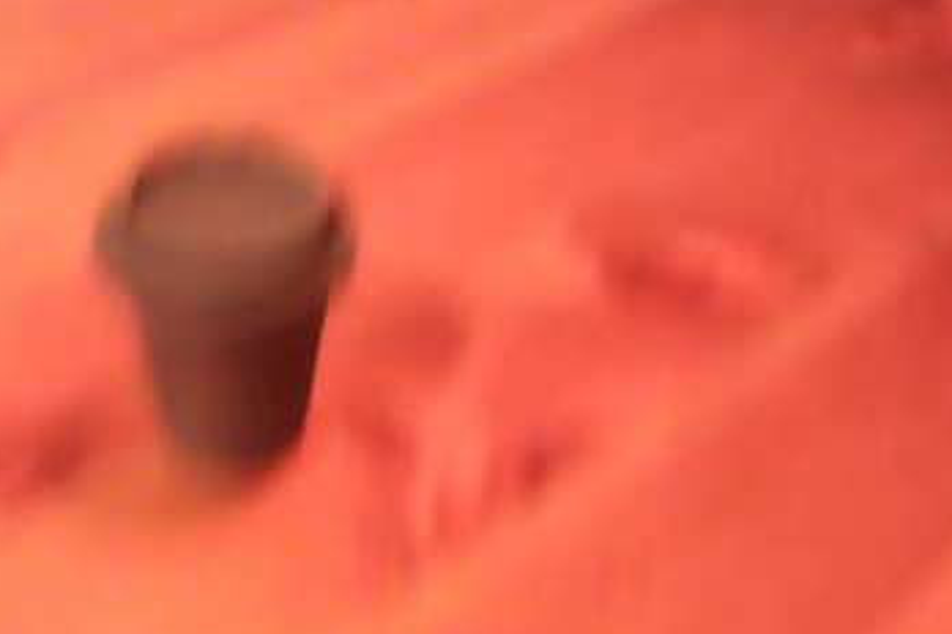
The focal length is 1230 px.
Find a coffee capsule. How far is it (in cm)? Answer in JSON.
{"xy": [231, 293], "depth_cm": 16.3}
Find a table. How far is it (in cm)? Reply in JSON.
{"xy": [822, 318], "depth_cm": 21.7}
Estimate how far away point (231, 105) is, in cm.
26.4
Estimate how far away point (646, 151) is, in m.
0.255
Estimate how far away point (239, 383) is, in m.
0.174
